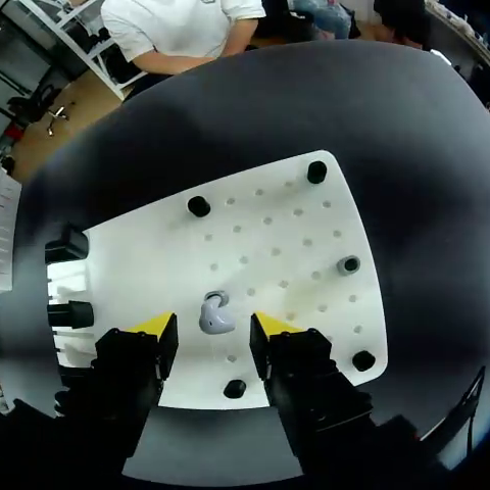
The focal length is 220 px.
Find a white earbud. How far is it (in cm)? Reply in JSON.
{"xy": [214, 313], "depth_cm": 9.8}
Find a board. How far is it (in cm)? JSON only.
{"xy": [262, 235], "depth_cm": 13.1}
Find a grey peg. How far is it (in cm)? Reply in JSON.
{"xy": [348, 265], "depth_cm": 10.5}
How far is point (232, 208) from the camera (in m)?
0.141
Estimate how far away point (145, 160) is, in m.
0.184
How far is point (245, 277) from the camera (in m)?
0.129
